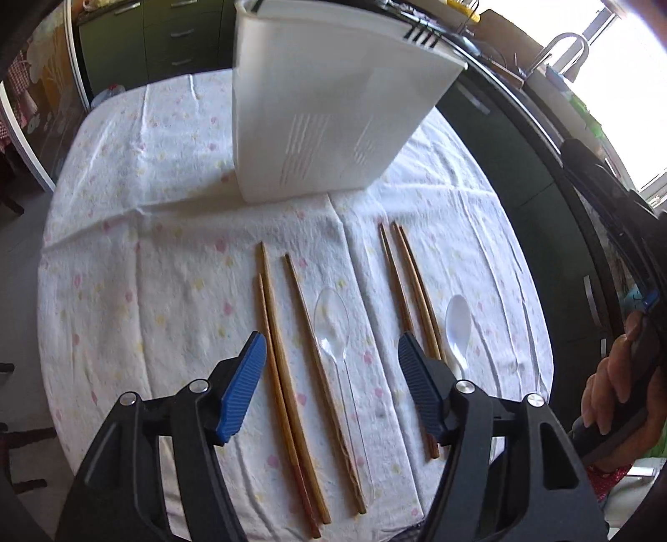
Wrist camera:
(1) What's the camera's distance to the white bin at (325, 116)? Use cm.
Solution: Close to 13.8 cm.
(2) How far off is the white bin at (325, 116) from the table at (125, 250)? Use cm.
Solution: Just about 18.6 cm.
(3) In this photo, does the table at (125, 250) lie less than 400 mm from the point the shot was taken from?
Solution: yes
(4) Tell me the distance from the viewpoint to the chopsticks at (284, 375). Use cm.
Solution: The chopsticks at (284, 375) sits about 16.8 cm away.
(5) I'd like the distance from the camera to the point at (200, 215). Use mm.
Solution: 192 mm, roughly.
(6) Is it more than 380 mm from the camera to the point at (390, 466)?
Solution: no
